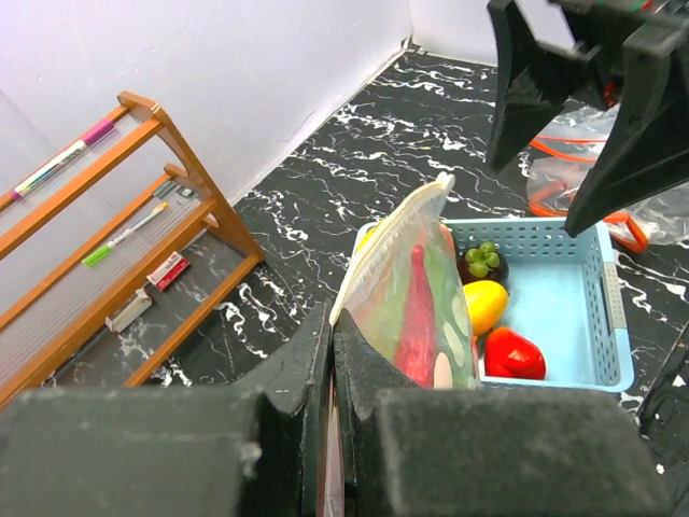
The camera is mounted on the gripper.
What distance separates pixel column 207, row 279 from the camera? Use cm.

72.5

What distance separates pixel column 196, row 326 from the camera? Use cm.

66.9

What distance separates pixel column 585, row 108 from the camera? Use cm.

69.0

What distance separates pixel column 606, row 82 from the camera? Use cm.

26.9

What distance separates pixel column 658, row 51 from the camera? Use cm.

18.6

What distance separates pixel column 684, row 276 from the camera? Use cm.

49.7

